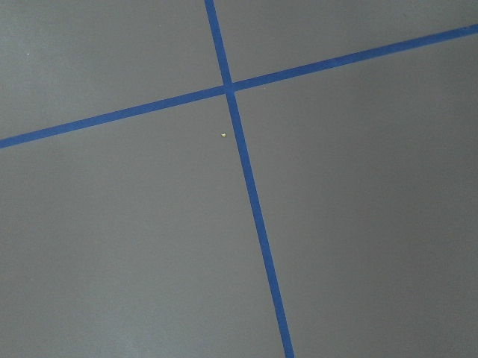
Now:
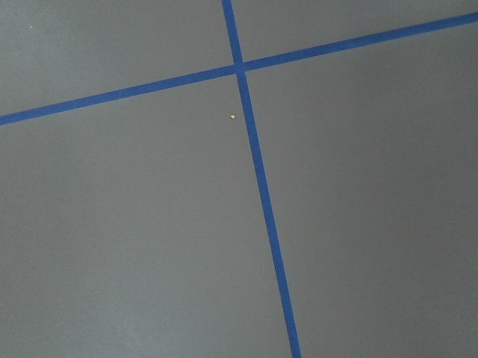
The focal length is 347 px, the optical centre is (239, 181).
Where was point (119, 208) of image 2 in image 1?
[117, 225]
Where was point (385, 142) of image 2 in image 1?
[370, 156]
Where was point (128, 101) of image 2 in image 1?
[122, 122]
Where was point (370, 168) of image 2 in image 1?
[357, 180]
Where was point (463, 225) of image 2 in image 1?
[449, 233]
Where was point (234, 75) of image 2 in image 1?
[224, 95]
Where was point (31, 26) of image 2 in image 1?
[29, 53]
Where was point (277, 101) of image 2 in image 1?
[266, 118]
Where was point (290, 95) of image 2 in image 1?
[278, 112]
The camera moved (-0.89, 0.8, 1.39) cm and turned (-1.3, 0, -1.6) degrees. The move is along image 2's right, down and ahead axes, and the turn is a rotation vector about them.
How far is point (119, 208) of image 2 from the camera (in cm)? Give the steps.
Same point in image 1: (117, 225)
Lens distortion: small
Corrected for the turn = (117, 225) rotated by (1.3, 0, 1.6) degrees = (116, 214)
Parallax in y = 214 − 208 = 6 px, too small to triangulate
Estimated depth ≈ 38.8 cm
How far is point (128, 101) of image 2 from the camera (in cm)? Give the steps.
Same point in image 1: (122, 122)
Lens distortion: small
Corrected for the turn = (122, 122) rotated by (1.3, 0, 1.6) degrees = (123, 111)
Parallax in y = 111 − 101 = 10 px
Pixels from centre = 111 − 181 = -70 px
Depth = (focal length × move down − pixels from centre × move ahead) / parallax = (347 × 0.8 − (-70) × 1.39) / 10 = (277.6 − (-97.3)) / 10 = 374.9 / 10 = 37.5 cm
